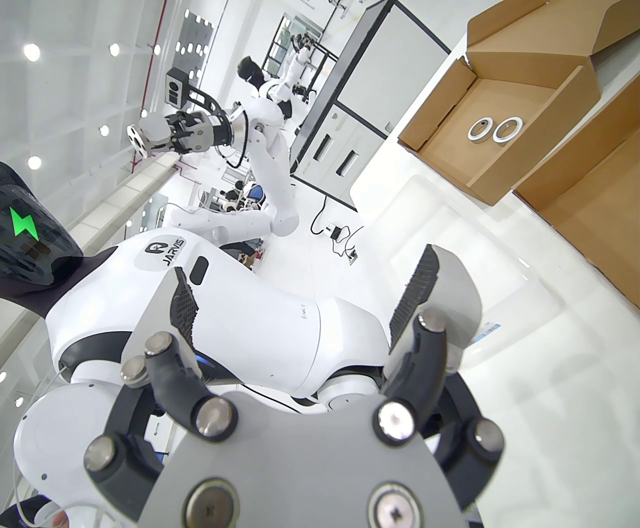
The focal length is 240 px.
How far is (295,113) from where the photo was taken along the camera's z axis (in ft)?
7.071

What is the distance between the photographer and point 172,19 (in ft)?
14.984

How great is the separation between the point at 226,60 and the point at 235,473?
733.2 cm

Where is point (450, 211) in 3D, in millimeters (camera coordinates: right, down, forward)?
(283, -85, 457)

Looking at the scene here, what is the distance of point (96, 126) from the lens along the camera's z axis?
4418 millimetres

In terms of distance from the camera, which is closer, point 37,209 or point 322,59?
point 37,209

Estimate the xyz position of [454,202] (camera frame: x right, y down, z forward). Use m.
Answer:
(0.290, -0.103, 0.455)

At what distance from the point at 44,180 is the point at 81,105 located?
140.6cm

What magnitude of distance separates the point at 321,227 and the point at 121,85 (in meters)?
5.135

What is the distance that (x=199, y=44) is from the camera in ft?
17.098

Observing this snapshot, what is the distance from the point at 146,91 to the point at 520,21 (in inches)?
277.64

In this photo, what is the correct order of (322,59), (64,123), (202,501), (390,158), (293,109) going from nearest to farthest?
(202,501)
(390,158)
(293,109)
(322,59)
(64,123)

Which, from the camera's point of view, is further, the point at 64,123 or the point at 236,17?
the point at 236,17

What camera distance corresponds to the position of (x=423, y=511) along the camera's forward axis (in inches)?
1.70

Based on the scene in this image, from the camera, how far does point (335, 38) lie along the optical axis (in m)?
5.369

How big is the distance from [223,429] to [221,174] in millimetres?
6480

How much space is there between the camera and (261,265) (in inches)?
173.94

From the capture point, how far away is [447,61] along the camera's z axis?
64.1 centimetres

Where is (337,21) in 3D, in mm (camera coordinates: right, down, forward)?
(766, -5495, 5355)

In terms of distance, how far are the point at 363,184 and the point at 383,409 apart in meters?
0.829

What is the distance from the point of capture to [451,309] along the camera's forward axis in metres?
0.075

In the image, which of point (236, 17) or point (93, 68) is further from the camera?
point (236, 17)

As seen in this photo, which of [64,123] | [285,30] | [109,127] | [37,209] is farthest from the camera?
[285,30]
